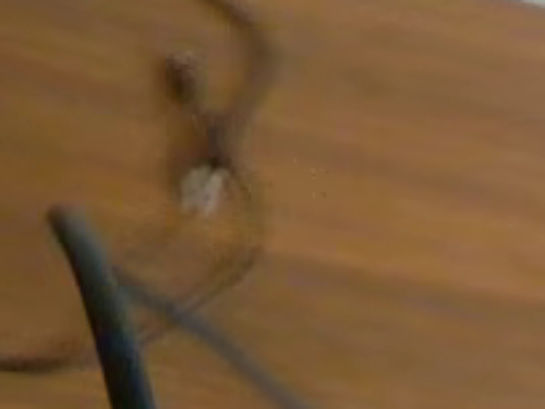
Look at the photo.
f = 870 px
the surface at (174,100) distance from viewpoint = 13.7 in
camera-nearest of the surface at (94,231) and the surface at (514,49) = the surface at (94,231)
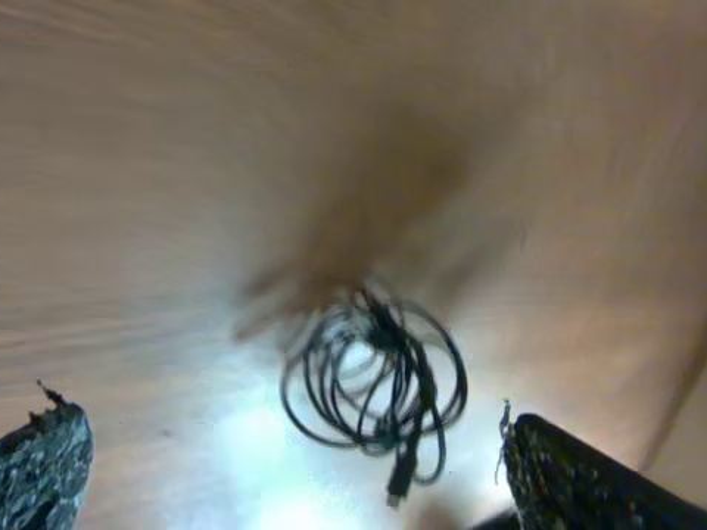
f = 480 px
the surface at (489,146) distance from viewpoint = 14.1 in
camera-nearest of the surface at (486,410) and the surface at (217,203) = the surface at (217,203)
